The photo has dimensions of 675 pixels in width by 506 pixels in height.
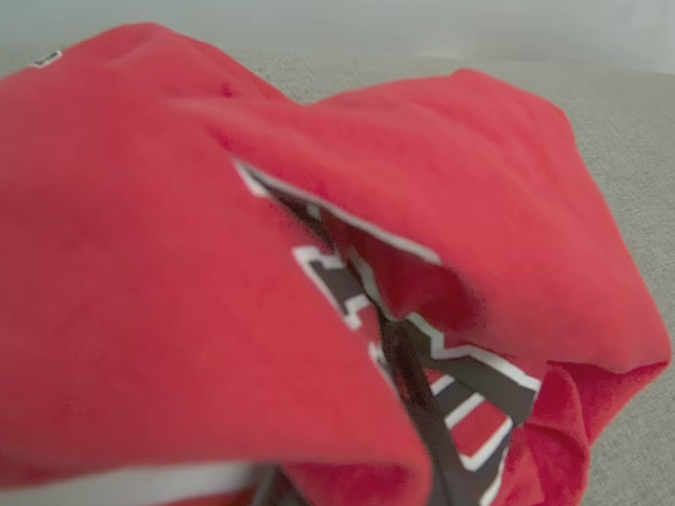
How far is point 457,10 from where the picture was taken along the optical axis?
0.52 metres

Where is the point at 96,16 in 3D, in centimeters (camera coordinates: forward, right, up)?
(42.5, -20.0, 19.5)

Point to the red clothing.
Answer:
(94,258)

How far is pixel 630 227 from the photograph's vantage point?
0.733ft

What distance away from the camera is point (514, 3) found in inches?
20.76

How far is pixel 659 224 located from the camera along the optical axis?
230 millimetres

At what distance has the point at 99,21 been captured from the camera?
430 mm

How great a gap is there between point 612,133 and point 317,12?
0.32 meters

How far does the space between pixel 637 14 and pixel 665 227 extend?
488 mm

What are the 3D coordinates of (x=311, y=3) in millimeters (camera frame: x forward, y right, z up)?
(473, -25, 233)

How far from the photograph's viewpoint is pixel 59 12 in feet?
1.36

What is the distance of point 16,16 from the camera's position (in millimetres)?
405

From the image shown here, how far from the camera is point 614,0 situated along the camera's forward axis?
0.55m
